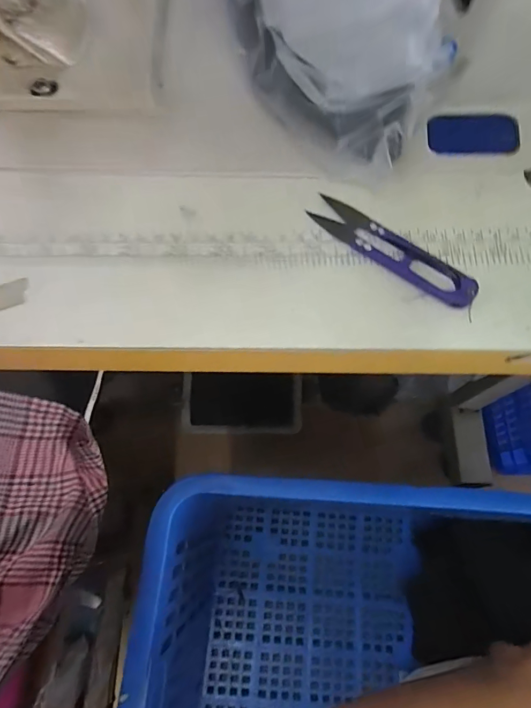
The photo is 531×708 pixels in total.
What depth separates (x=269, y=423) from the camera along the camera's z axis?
85.8 centimetres

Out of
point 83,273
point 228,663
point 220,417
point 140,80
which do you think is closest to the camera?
point 83,273

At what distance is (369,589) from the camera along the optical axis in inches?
22.68

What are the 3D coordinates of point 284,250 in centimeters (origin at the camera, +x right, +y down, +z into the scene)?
(1.1, -5.8, 23.1)

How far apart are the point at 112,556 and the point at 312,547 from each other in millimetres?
277

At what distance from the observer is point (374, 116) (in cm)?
20.6

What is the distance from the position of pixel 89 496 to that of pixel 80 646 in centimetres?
31.0

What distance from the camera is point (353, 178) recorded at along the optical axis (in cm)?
23.6

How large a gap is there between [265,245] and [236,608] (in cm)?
53.6

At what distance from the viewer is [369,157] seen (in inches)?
9.03

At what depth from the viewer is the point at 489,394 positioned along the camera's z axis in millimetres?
718

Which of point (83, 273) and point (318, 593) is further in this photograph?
point (318, 593)

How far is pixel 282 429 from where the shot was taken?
33.87 inches

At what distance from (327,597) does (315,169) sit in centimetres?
56.9

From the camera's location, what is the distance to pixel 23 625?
326 millimetres

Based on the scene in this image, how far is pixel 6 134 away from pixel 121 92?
0.075 m

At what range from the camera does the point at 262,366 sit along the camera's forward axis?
232 mm

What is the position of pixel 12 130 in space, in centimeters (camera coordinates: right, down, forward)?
(-15.4, -13.6, 26.0)

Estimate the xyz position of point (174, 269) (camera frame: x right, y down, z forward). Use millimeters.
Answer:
(-49, -46, 228)

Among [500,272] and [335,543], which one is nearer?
[500,272]

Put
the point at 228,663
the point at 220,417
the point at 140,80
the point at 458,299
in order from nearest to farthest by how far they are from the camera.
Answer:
the point at 458,299, the point at 140,80, the point at 228,663, the point at 220,417

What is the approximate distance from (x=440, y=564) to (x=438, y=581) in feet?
0.074

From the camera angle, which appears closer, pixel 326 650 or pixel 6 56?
pixel 6 56
